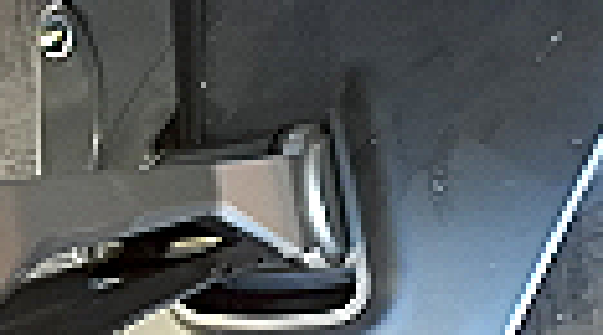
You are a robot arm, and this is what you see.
Is it pixel (74, 162) or pixel (255, 131) that's farther from the camera? -> pixel (74, 162)
Could you work out the distance between pixel (450, 244) and pixel (100, 306) (inches)? -> ~11.0 inches
Camera-wise, pixel (389, 100) or pixel (152, 141), which is closer? -> pixel (389, 100)
So how far away from us is pixel (450, 244) in this picture (inches)? -> ~14.9 inches
Now determine: pixel (523, 182) or pixel (100, 306), which is farther from the camera? -> pixel (523, 182)
How far apart are pixel (523, 182) and pixel (74, 162) in real space, point to point (inches)? -> ~19.8 inches
